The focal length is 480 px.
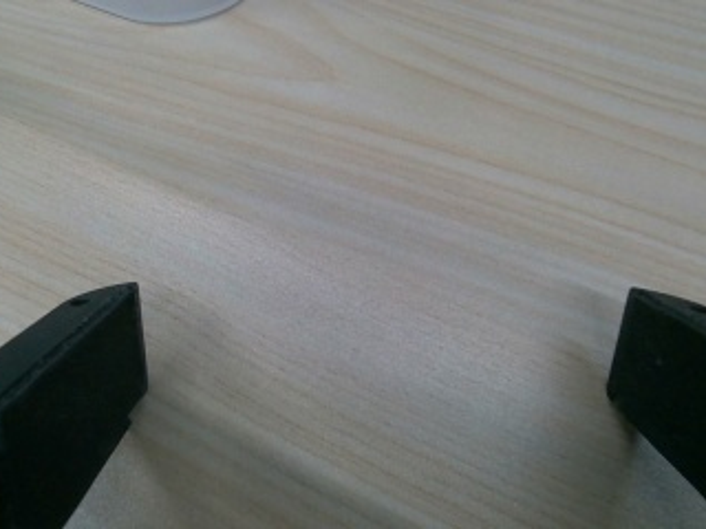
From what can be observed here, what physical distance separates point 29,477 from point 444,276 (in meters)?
0.11

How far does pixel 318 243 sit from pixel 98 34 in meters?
0.12

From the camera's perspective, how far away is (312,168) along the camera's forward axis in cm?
15.2

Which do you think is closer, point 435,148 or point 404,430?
point 404,430

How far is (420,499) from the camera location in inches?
4.53

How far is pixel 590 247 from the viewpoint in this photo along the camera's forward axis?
5.62 inches

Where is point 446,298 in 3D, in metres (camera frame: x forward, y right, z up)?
(0.135, 0.026, -0.010)

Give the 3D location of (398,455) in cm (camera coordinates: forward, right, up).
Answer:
(11.9, 1.1, -4.7)

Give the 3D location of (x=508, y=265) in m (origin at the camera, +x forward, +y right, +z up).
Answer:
(0.140, 0.044, 0.000)

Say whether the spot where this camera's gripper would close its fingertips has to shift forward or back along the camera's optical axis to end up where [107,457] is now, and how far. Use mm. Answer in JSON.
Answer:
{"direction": "back", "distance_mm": 32}

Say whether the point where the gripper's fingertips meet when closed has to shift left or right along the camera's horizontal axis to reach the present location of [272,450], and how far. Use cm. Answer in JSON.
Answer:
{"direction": "left", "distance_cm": 2.3}

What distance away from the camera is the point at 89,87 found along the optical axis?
16.6 centimetres

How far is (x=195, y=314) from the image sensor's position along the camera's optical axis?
132mm

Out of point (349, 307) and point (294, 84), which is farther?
point (294, 84)

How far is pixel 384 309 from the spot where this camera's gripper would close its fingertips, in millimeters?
22

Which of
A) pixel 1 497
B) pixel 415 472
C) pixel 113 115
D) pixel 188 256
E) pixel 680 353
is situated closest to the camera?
pixel 1 497

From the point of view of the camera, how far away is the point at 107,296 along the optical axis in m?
0.08

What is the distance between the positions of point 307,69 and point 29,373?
0.14 metres

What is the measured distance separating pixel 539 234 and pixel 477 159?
31mm

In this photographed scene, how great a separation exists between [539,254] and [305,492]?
91mm

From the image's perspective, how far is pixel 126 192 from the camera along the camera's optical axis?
0.484ft

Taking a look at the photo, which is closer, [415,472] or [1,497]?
[1,497]

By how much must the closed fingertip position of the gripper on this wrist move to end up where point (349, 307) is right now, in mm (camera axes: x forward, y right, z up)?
(21, -4, -3)

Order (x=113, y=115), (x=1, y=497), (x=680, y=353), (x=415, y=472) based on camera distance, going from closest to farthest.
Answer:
1. (x=1, y=497)
2. (x=680, y=353)
3. (x=415, y=472)
4. (x=113, y=115)

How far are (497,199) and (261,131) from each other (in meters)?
0.08

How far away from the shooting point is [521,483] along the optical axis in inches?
4.61

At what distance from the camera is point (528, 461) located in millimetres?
119
